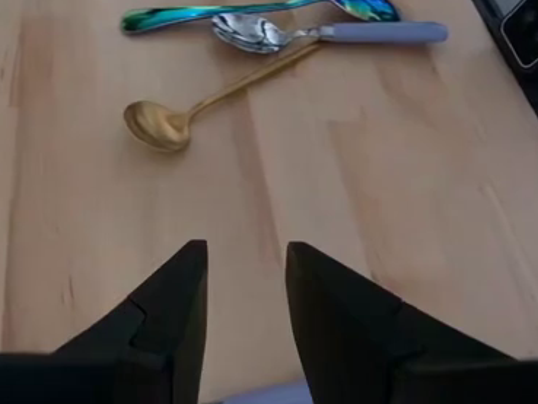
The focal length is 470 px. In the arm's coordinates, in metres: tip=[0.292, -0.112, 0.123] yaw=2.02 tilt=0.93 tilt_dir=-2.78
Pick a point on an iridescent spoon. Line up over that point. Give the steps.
Iridescent spoon: at (250, 8)
Spot straight below the gripper: (202, 377)
Offset right in the image ≈ 0.027 m
Offset up in the image ≈ 0.233 m
Image right, in the arm's axes = (cos(yaw), sin(yaw)) = (cos(2.02), sin(2.02)) = (-0.434, 0.901)
Image up, in the arm's axes = (-sin(yaw), cos(yaw)) = (-0.901, -0.434)
Move = offset right × image right + offset up × image up = 0.027 × (-0.434, 0.901) + 0.233 × (-0.901, -0.434) = (-0.222, -0.077) m
Target = tip + move = (0.292, -0.112) + (-0.222, -0.077) = (0.070, -0.189) m
Length of the move = √((-0.222)² + (-0.077)²) = 0.235 m
Lined up to begin with (within 0.02 m)? 0.235 ≥ 0.02, so no
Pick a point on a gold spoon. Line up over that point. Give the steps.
Gold spoon: at (177, 115)
Spot straight below the gripper: (202, 377)
Offset right in the image ≈ -0.018 m
Offset up in the image ≈ 0.142 m
Image right, in the arm's axes = (cos(yaw), sin(yaw)) = (cos(2.02), sin(2.02)) = (-0.434, 0.901)
Image up, in the arm's axes = (-sin(yaw), cos(yaw)) = (-0.901, -0.434)
Move = offset right × image right + offset up × image up = -0.018 × (-0.434, 0.901) + 0.142 × (-0.901, -0.434) = (-0.120, -0.078) m
Target = tip + move = (0.292, -0.112) + (-0.120, -0.078) = (0.172, -0.190) m
Length of the move = √((-0.120)² + (-0.078)²) = 0.143 m
Lined up to begin with (within 0.02 m)? 0.143 ≥ 0.02, so no
